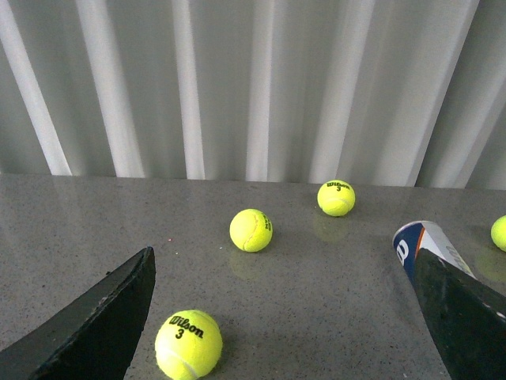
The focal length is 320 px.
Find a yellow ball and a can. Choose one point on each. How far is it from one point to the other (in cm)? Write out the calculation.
Yellow ball: at (188, 343), depth ≈ 30.2 cm
Can: at (415, 235), depth ≈ 41.2 cm
Offset in the image plane ≈ 29.0 cm
Depth offset = 41.2 - 30.2 = 11.0 cm
Total distance = sqrt(offset in the image plane^2 + depth offset^2) = sqrt(29.0^2 + 11.0^2) = 31.0 cm
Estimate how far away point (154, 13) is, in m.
0.55
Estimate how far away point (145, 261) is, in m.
0.09
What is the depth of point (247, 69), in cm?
59.3
